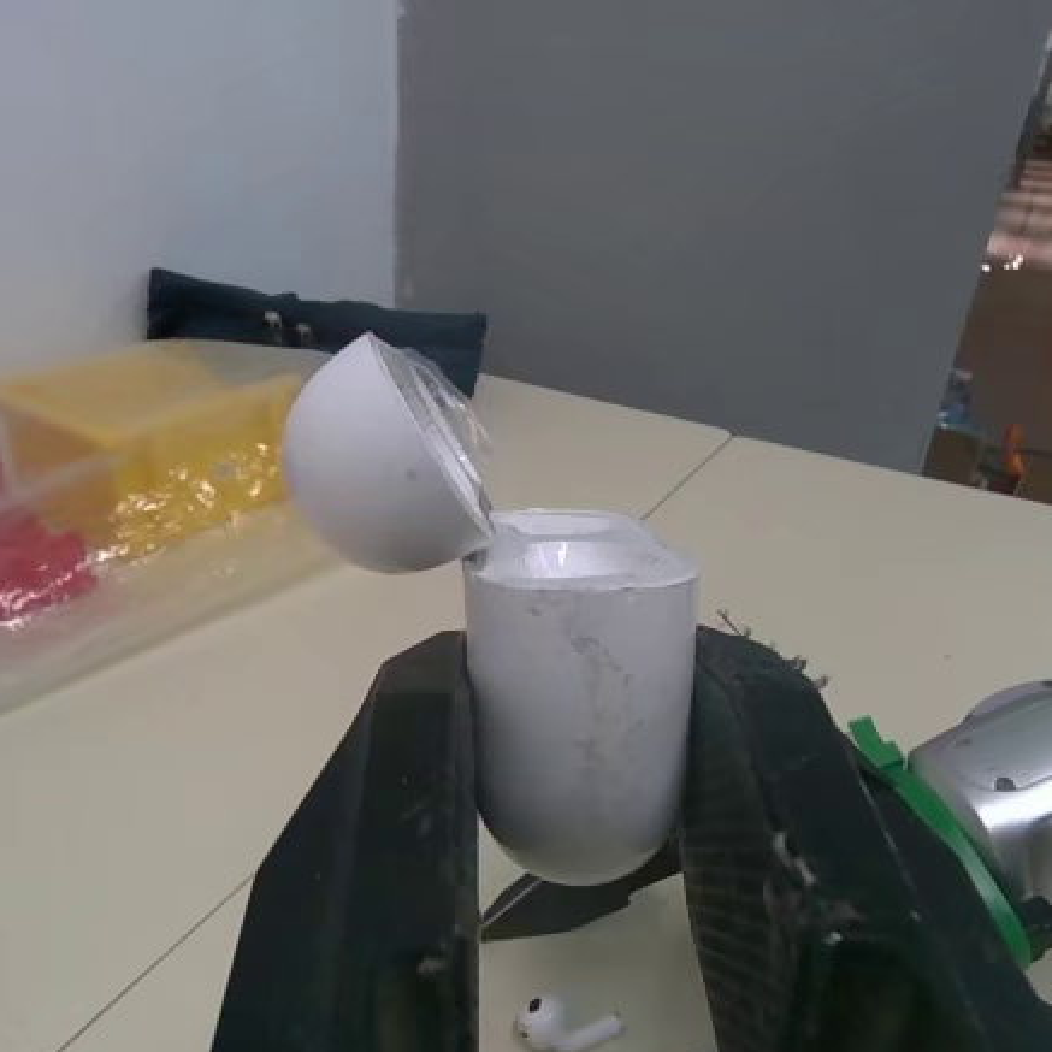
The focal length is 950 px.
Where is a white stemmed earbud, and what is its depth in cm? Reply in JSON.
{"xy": [545, 1029], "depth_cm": 27.4}
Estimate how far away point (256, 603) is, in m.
0.481
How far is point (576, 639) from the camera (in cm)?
7.6
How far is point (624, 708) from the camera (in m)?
0.077
